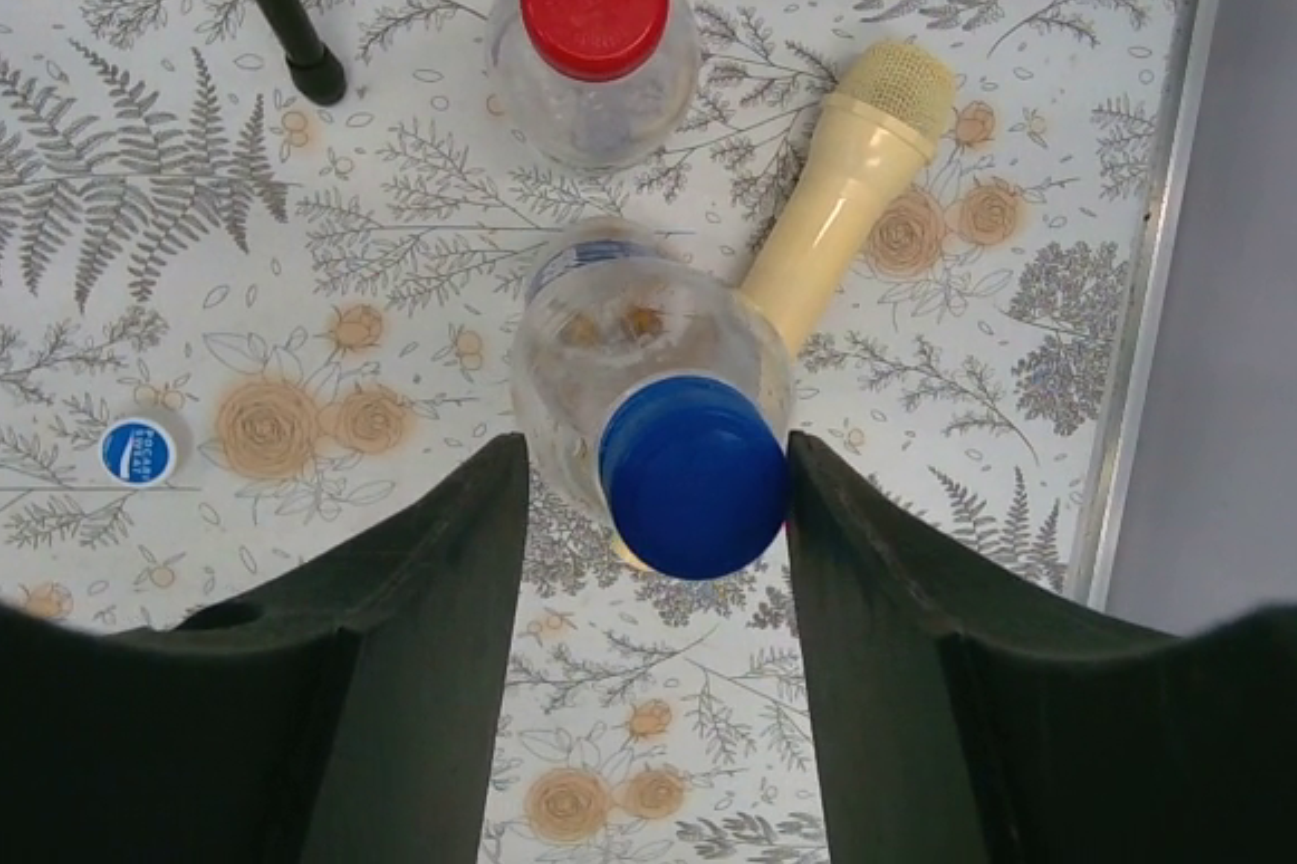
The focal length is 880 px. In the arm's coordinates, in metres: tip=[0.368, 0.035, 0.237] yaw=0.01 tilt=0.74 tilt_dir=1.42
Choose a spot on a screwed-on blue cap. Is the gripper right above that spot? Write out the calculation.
Screwed-on blue cap: at (695, 476)
Where the gripper would land: (657, 453)
Gap right in the image ≈ 0.004 m
Gap up in the image ≈ 0.000 m
Image right, in the arm's axes = (cos(yaw), sin(yaw)) = (cos(0.01), sin(0.01)) = (1.000, 0.010)
Image up, in the arm's axes = (-sin(yaw), cos(yaw)) = (-0.010, 1.000)
Move = gap right × image right + gap up × image up = 0.004 × (1.000, 0.010) + 0.000 × (-0.010, 1.000) = (0.004, 0.000) m
Target = tip + move = (0.368, 0.035) + (0.004, 0.000) = (0.372, 0.035) m
Length of the move = √(0.004² + 0.000²) = 0.004 m
Lined up (within 0.02 m)? 0.004 < 0.02, so yes
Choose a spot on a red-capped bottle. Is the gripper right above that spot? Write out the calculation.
Red-capped bottle: at (594, 63)
Where the gripper would land: (657, 453)
Gap right in the image ≈ -0.007 m
Gap up in the image ≈ 0.071 m
Image right, in the arm's axes = (cos(yaw), sin(yaw)) = (cos(0.01), sin(0.01)) = (1.000, 0.010)
Image up, in the arm's axes = (-sin(yaw), cos(yaw)) = (-0.010, 1.000)
Move = gap right × image right + gap up × image up = -0.007 × (1.000, 0.010) + 0.071 × (-0.010, 1.000) = (-0.008, 0.071) m
Target = tip + move = (0.368, 0.035) + (-0.008, 0.071) = (0.360, 0.106) m
Length of the move = √((-0.008)² + 0.071²) = 0.071 m
Lined up (within 0.02 m)? 0.071 ≥ 0.02, so no
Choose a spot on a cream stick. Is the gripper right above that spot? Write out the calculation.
Cream stick: at (833, 208)
Where the gripper would land: (657, 453)
Gap right in the image ≈ 0.091 m
Gap up in the image ≈ 0.042 m
Image right, in the arm's axes = (cos(yaw), sin(yaw)) = (cos(0.01), sin(0.01)) = (1.000, 0.010)
Image up, in the arm's axes = (-sin(yaw), cos(yaw)) = (-0.010, 1.000)
Move = gap right × image right + gap up × image up = 0.091 × (1.000, 0.010) + 0.042 × (-0.010, 1.000) = (0.091, 0.043) m
Target = tip + move = (0.368, 0.035) + (0.091, 0.043) = (0.459, 0.078) m
Length of the move = √(0.091² + 0.043²) = 0.101 m
Lined up (within 0.02 m)? 0.101 ≥ 0.02, so no
